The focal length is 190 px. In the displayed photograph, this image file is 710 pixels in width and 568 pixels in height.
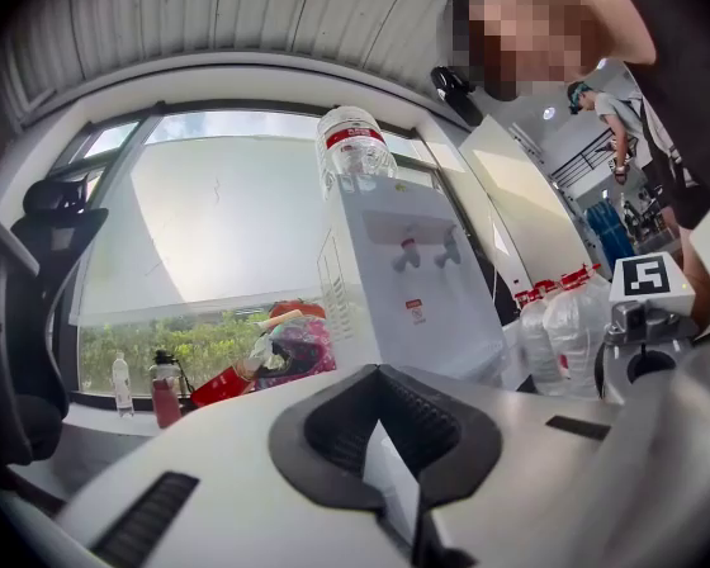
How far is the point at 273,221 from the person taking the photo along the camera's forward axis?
0.933m

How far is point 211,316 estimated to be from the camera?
2.297ft

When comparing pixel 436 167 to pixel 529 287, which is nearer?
pixel 529 287

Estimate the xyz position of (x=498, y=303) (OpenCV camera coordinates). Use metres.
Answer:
(0.817, 0.124, 0.921)

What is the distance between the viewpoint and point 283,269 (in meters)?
0.872

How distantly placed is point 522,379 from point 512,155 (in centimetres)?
141.3

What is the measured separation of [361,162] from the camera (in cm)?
41.5

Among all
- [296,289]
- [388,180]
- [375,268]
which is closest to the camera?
[375,268]

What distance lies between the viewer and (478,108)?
167.8 cm

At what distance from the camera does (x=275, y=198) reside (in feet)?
3.216

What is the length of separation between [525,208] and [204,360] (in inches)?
71.77

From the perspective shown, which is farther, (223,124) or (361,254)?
(223,124)

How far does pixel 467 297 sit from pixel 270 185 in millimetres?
1135

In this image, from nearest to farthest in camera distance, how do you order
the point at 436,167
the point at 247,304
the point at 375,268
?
the point at 375,268 < the point at 247,304 < the point at 436,167

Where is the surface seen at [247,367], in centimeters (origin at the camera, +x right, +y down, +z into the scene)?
(-32.5, 25.2, 52.8)

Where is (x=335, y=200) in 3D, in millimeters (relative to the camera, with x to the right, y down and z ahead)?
(-38, -152, 334)

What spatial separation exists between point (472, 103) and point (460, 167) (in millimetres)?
1519

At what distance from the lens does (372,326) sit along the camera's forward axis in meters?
0.253

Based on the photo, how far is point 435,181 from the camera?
1544 millimetres

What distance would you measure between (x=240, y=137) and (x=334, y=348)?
152.6 centimetres

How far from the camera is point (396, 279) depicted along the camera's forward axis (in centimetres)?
32.2

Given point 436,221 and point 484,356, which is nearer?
point 484,356

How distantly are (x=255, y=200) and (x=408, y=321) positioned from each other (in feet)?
3.376
